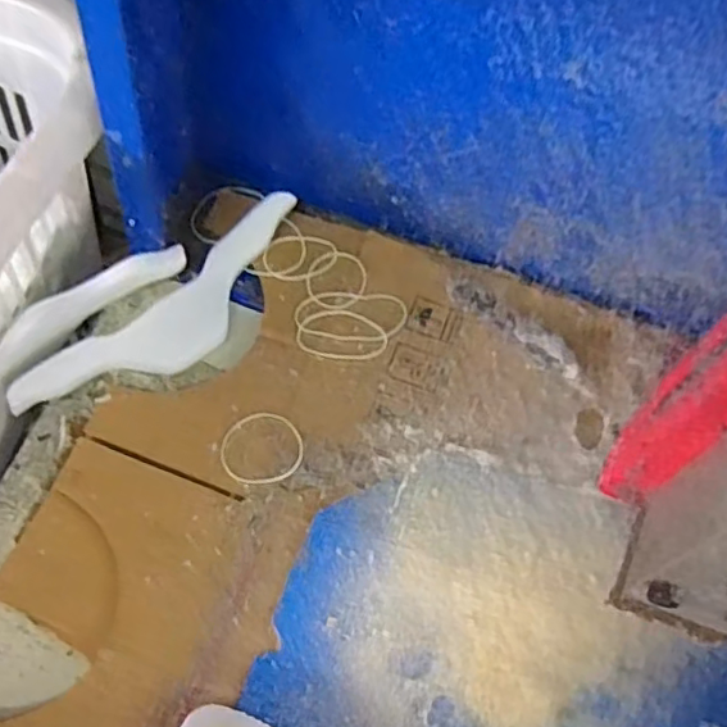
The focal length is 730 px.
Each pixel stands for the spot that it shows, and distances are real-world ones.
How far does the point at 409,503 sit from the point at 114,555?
197 mm

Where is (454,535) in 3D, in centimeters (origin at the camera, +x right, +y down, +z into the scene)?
(5.8, 11.4, 48.2)

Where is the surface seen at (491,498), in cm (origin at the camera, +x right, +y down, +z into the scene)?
(8.4, 9.3, 50.3)

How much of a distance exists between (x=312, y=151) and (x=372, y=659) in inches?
14.73

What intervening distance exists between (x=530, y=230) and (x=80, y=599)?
40.8 centimetres

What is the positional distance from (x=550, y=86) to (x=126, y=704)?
446 mm

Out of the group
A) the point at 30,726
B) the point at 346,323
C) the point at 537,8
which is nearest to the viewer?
the point at 30,726

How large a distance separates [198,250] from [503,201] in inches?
8.85

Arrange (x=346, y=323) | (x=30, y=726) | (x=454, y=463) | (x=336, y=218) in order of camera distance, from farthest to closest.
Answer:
(x=336, y=218)
(x=346, y=323)
(x=454, y=463)
(x=30, y=726)

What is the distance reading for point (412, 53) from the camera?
0.502 meters

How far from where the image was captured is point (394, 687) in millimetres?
424

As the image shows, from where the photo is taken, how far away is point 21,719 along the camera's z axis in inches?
15.18

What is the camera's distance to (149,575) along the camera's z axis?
441 millimetres

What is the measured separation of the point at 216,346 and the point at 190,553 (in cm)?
16.7

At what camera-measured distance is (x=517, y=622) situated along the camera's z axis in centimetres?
45.2

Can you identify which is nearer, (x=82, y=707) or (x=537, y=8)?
(x=82, y=707)

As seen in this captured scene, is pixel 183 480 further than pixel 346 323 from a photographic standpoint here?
No

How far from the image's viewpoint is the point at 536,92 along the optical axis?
1.635 ft

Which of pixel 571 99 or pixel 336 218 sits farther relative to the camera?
pixel 336 218

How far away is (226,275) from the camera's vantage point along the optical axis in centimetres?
56.7

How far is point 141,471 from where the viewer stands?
18.91 inches

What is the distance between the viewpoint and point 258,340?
55.7 centimetres

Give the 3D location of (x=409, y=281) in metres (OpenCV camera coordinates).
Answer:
(0.031, -0.057, 0.589)
